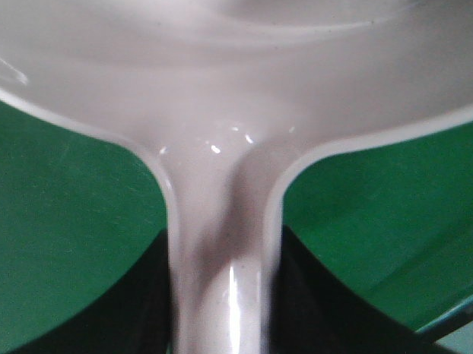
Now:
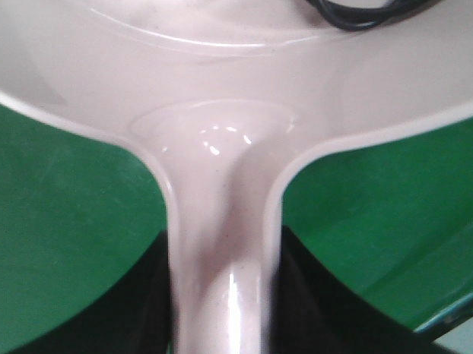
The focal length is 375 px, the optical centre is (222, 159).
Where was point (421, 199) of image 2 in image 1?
[427, 196]
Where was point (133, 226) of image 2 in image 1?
[144, 215]
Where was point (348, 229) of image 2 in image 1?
[354, 223]
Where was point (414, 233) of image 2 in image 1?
[419, 229]
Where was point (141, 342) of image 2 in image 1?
on the gripper
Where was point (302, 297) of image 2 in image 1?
on the gripper
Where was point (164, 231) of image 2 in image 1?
on the gripper
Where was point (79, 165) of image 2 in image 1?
[93, 155]
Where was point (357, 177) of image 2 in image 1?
[363, 173]
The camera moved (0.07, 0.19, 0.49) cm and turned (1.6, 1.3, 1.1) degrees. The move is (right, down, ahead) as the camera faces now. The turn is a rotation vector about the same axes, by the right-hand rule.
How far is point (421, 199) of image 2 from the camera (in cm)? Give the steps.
In image 1: (427, 196)
Lens distortion: small
Corrected for the turn = (427, 196) rotated by (-1.6, -1.3, -1.1) degrees = (417, 202)
Shift in x = 417 - 421 = -4 px, too small to triangulate
Depth ≈ 17.8 cm
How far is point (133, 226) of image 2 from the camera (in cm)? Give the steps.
In image 1: (144, 215)
Lens distortion: small
Corrected for the turn = (144, 215) rotated by (-1.6, -1.3, -1.1) degrees = (136, 228)
Shift in x = 136 - 133 = 3 px, too small to triangulate
Depth ≈ 21.9 cm
